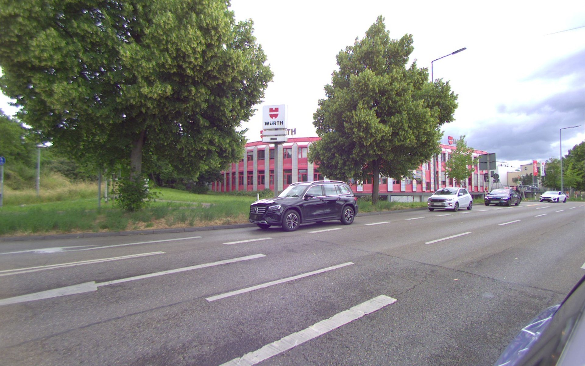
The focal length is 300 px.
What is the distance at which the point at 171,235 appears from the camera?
9527 mm

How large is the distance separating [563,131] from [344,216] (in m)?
56.1

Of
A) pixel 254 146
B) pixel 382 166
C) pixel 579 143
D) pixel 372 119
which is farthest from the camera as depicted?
pixel 579 143

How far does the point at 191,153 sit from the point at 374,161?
1321 centimetres

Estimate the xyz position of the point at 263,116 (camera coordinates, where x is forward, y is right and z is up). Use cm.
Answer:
(2738, -229, 544)

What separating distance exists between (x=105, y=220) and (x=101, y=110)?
364cm

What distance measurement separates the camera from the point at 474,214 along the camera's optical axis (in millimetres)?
15250

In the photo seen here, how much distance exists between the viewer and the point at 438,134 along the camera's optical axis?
21336mm

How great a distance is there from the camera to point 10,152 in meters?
29.2

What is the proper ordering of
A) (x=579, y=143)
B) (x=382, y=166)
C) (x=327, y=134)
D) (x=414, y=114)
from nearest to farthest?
(x=414, y=114) → (x=327, y=134) → (x=382, y=166) → (x=579, y=143)

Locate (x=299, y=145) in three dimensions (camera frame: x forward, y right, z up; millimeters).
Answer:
(40217, 1374, 4288)

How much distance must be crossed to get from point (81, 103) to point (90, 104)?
967mm

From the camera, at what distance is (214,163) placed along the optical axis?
459 inches

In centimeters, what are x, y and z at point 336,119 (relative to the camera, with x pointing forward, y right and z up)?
(1926, 305, 365)

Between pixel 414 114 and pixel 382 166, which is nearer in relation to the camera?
pixel 414 114

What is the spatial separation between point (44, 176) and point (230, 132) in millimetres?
22319

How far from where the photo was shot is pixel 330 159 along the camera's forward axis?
754 inches

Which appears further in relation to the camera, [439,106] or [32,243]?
[439,106]

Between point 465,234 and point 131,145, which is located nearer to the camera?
point 465,234

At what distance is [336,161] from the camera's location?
61.6ft

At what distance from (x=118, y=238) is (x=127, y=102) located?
4171mm

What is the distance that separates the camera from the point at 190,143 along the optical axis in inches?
452

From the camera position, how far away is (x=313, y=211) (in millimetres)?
10609
